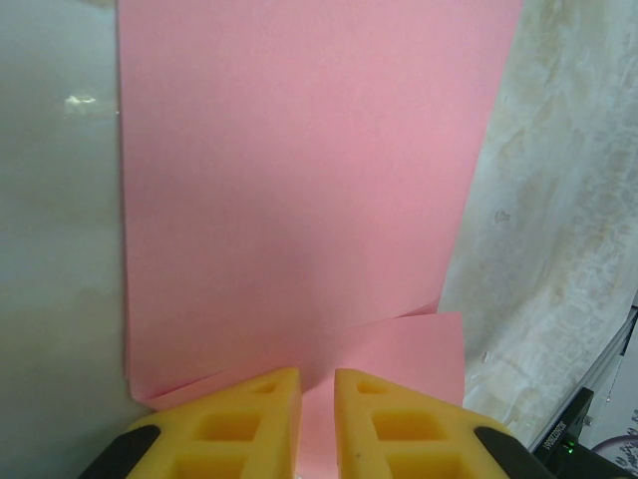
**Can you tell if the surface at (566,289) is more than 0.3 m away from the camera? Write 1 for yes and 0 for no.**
0

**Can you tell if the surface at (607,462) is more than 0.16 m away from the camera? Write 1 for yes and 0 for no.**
1

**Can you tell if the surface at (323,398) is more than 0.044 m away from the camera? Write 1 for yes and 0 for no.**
1

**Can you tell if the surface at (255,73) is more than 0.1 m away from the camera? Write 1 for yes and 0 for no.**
0

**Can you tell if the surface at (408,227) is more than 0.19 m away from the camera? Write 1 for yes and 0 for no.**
0

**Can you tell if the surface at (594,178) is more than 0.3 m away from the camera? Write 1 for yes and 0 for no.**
0

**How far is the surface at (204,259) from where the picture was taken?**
Approximately 0.07 m.

